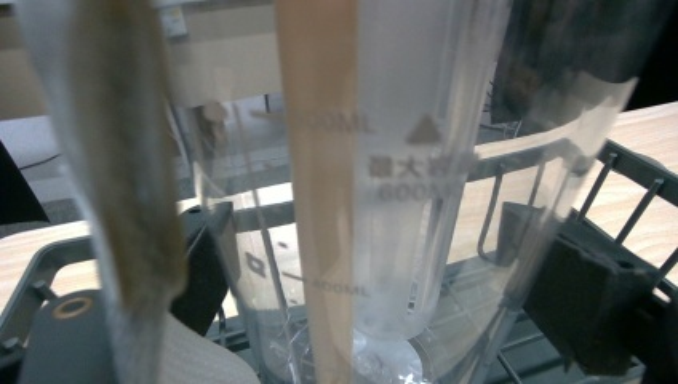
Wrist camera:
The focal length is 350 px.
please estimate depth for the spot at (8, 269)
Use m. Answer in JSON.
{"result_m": 0.248}
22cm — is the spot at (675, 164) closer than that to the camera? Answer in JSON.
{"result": false}
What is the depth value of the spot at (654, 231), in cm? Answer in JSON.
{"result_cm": 25.6}
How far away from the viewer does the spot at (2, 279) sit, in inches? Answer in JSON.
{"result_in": 9.5}
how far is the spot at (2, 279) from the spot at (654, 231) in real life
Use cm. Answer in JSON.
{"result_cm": 47.1}
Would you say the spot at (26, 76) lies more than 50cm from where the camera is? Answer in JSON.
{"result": true}
